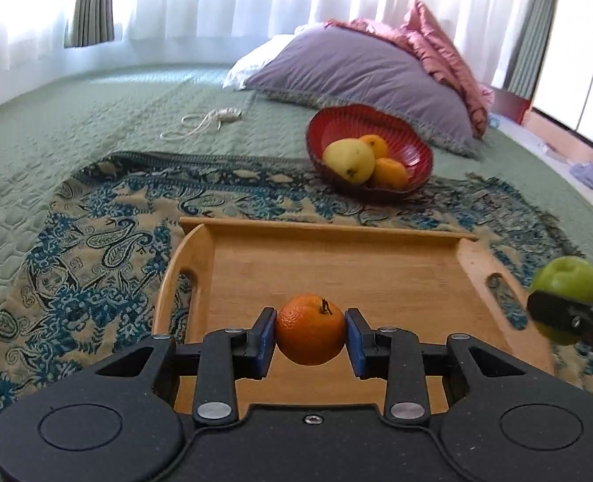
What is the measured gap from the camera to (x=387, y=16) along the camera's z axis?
120.1cm

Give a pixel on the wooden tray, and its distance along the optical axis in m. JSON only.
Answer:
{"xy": [359, 262], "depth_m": 0.357}

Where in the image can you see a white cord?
[204, 123]

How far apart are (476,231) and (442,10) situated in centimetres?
141.4

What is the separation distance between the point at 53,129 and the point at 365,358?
0.88m

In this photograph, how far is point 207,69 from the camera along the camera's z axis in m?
1.25

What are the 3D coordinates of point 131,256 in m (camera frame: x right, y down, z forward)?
(-0.176, 0.017, 0.319)

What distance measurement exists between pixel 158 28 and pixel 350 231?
1.49 m

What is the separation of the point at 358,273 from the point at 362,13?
1.39m

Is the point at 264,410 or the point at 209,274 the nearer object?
the point at 264,410

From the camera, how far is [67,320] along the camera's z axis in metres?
0.24

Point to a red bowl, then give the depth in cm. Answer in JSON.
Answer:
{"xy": [404, 142], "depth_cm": 54.5}

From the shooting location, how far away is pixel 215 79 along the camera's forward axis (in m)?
1.08

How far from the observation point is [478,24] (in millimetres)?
1189

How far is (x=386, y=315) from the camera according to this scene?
11.86 inches

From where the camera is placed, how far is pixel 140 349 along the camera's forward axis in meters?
0.09

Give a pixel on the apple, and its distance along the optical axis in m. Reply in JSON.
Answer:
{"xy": [568, 282], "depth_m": 0.143}

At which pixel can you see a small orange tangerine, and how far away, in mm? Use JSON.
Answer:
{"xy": [310, 329], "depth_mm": 131}

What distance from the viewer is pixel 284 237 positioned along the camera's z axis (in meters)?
0.37

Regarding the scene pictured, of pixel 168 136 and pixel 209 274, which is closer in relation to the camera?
pixel 209 274

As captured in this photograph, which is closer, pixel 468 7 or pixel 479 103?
pixel 479 103

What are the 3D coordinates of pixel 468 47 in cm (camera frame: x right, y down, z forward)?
(84.8, -96.6, 127.3)
